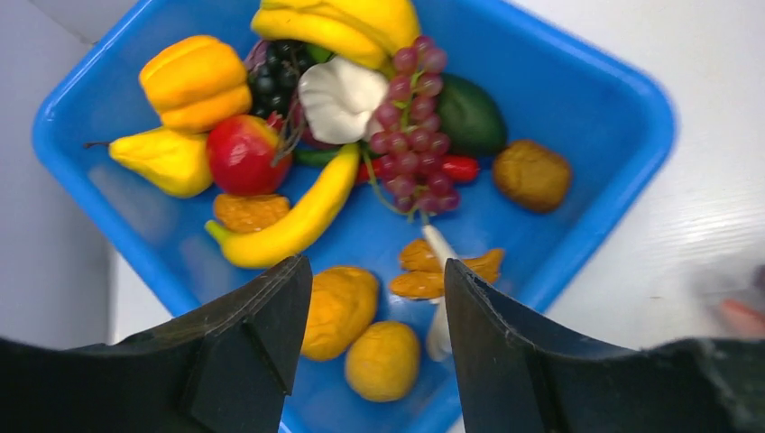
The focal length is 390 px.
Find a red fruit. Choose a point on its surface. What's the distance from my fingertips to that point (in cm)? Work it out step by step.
Where the fingertips would meet: pixel (375, 264), depth ≈ 14.9 cm
Red fruit: pixel (241, 154), depth ≈ 33.4 cm
Forward = object depth − fingertip depth = 33.4 − 14.9 = 18.5 cm
Right of the fingertips ≈ -12.1 cm
Down from the fingertips ≈ -7.3 cm
Straight-line distance = √(forward² + right² + down²) = √(18.5² + (-12.1)² + (-7.3)²) = 23.3 cm
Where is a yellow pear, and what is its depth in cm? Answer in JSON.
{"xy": [165, 159], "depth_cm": 35.7}
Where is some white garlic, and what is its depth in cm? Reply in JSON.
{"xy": [340, 95], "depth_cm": 31.7}
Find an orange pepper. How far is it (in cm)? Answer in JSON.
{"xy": [192, 80], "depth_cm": 32.3}
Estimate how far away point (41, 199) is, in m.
0.378
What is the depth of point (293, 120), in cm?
33.4
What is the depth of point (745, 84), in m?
0.344
